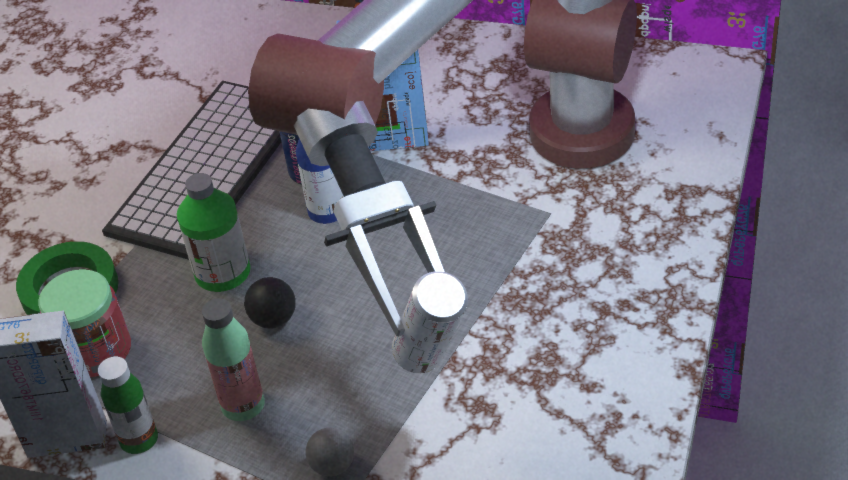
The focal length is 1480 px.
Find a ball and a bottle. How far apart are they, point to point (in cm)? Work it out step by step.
Ball: at (269, 302), depth ≈ 164.6 cm
Bottle: at (126, 407), depth ≈ 152.3 cm
Difference across the image ≈ 16.9 cm
Depth difference = 164.6 - 152.3 = 12.3 cm
Total distance = √(difference across the image² + depth difference²) = √(16.9² + 12.3²) = 20.9 cm
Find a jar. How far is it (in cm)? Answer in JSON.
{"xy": [89, 315], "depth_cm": 159.3}
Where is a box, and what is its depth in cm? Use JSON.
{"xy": [48, 386], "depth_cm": 150.8}
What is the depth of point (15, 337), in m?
1.464
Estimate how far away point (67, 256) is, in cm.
177.0
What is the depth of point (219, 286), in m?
1.727
